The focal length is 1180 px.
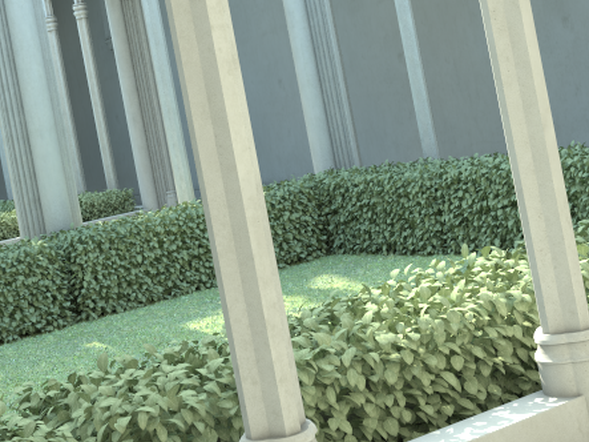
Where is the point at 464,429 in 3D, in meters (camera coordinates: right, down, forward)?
(0.57, 0.70, 4.14)

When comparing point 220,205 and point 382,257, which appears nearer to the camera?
point 220,205

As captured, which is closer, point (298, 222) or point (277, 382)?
point (277, 382)

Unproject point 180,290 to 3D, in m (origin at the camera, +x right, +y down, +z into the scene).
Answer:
(-1.15, 0.70, 11.91)

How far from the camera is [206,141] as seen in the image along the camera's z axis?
11.6 ft

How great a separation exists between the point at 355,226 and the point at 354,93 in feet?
27.2

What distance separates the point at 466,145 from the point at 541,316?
1447 centimetres

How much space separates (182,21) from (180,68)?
0.14 meters

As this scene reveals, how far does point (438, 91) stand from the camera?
18878 mm

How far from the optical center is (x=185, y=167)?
1313 centimetres

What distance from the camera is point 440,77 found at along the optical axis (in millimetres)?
18757

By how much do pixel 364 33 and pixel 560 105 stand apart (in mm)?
4247

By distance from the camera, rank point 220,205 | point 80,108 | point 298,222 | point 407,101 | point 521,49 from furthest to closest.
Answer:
1. point 80,108
2. point 407,101
3. point 298,222
4. point 521,49
5. point 220,205

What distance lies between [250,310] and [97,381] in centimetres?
93

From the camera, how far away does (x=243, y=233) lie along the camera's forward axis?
3.55 meters

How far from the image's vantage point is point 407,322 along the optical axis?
15.0ft

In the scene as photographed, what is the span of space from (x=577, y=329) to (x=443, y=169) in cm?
706

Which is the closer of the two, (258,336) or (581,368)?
(258,336)

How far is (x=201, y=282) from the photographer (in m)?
12.2

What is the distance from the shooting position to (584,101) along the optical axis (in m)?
16.6

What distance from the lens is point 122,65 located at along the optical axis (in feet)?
58.4

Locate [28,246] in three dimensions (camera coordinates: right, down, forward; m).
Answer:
(-2.58, 0.26, 11.33)

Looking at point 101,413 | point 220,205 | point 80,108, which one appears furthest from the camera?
point 80,108
